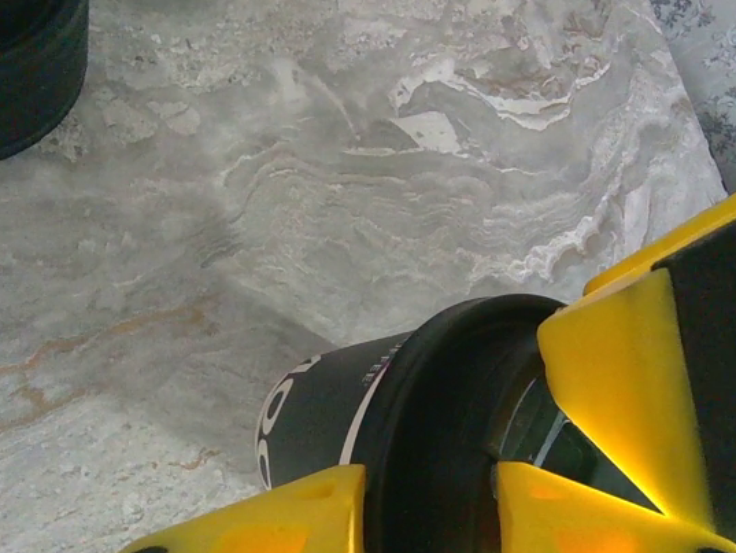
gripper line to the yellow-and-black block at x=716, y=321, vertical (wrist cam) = Up: 4.2 cm
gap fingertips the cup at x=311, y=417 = 5.7 cm
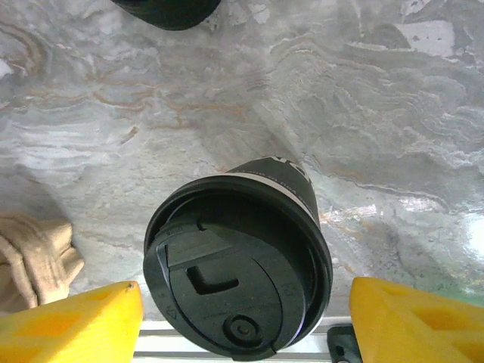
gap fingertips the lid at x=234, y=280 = 2.7 cm
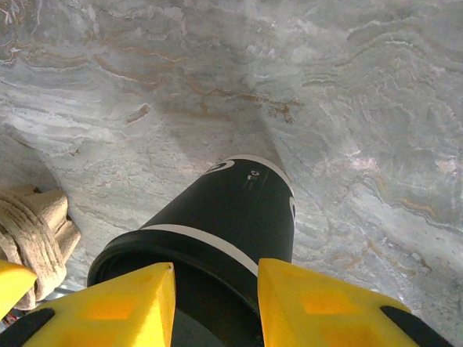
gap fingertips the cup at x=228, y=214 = 4.2 cm
